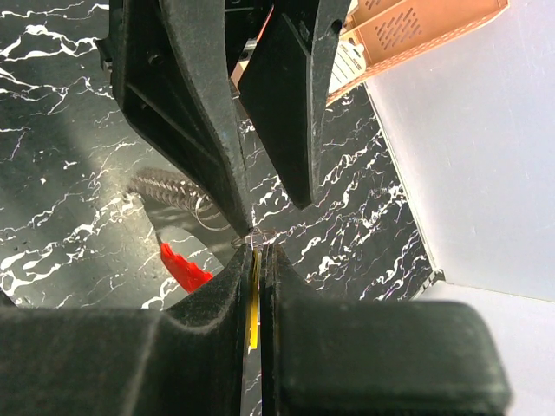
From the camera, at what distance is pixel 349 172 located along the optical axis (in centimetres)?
69.6

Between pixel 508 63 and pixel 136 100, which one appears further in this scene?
pixel 508 63

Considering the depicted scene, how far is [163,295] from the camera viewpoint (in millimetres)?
483

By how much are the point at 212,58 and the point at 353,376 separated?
0.106m

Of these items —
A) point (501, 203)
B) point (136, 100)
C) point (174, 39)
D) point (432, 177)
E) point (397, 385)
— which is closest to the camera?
point (397, 385)

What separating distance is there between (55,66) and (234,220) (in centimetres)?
40.1

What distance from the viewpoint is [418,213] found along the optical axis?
825mm

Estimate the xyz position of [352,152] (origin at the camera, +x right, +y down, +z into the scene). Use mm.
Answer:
(153, -120, 701)

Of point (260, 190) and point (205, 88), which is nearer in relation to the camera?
point (205, 88)

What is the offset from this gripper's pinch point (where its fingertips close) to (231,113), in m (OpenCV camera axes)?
(-0.009, -0.052, -0.025)

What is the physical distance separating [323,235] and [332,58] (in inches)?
20.72

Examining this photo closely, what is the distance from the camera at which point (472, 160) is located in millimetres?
684

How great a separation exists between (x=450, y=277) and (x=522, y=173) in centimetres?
34.8

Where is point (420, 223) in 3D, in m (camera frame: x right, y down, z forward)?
(0.347, 0.029, 0.830)

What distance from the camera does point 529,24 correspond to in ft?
1.694

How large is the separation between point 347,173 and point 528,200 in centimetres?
34.7

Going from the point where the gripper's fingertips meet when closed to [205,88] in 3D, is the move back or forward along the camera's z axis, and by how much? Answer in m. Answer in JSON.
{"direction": "back", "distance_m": 0.036}

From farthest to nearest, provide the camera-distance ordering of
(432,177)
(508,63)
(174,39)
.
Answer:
(432,177) → (508,63) → (174,39)

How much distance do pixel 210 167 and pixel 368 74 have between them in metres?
0.551

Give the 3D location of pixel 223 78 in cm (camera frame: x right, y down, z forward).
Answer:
(-1.9, -4.5, 11.6)

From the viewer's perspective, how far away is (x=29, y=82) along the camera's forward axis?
39.5 centimetres

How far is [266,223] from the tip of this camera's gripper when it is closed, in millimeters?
432

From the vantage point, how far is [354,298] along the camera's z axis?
70.2 centimetres

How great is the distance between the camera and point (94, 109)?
433mm

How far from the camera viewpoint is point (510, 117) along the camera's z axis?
1.959 feet

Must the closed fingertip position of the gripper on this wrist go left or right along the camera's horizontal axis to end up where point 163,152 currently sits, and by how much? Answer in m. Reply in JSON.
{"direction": "left", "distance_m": 0.045}

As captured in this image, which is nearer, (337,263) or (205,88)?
(205,88)
